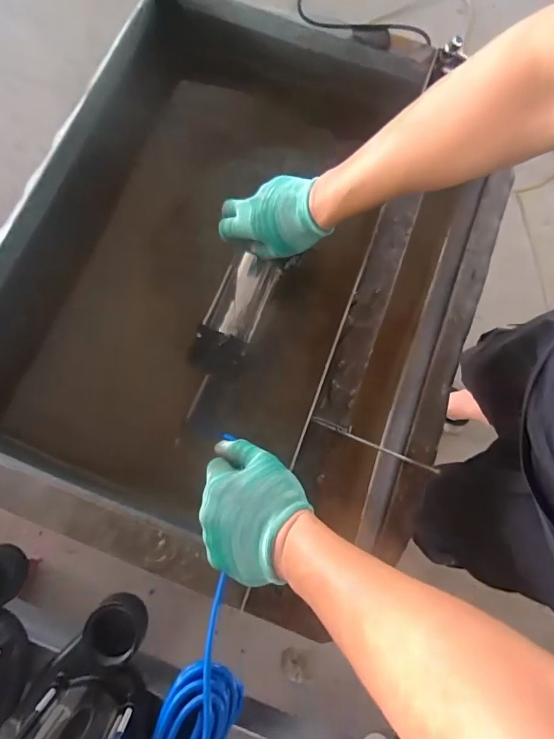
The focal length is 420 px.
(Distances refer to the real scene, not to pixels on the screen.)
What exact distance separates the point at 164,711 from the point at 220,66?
835 millimetres

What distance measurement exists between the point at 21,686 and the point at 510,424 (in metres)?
0.61

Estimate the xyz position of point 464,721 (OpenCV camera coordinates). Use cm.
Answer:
(8.5, 15.7, 20.8)

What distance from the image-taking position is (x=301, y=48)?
60.8 cm

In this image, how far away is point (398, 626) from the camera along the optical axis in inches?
10.69

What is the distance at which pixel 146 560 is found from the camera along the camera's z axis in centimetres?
46.6

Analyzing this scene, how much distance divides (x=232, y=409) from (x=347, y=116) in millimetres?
520

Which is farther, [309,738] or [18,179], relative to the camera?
[18,179]

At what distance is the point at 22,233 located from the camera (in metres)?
0.52

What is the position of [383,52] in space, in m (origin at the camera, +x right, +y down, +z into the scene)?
(0.153, -0.458, 0.567)

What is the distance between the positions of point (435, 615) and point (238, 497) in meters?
0.19

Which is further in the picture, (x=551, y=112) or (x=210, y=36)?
(x=210, y=36)

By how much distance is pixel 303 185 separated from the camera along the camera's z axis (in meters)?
0.49

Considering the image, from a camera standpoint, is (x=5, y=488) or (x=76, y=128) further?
(x=76, y=128)

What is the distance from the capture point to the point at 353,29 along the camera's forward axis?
1.838ft

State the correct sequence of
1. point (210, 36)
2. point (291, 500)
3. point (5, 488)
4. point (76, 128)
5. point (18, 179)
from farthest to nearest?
point (18, 179)
point (210, 36)
point (76, 128)
point (5, 488)
point (291, 500)

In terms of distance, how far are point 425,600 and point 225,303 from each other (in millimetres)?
469

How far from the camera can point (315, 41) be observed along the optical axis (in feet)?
1.91

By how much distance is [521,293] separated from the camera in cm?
125.7

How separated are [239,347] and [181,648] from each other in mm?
829

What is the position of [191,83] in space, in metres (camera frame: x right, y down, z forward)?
(-0.155, -0.523, 0.720)

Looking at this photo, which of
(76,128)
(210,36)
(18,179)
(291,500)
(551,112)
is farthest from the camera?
(18,179)

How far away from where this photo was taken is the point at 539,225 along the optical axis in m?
1.38
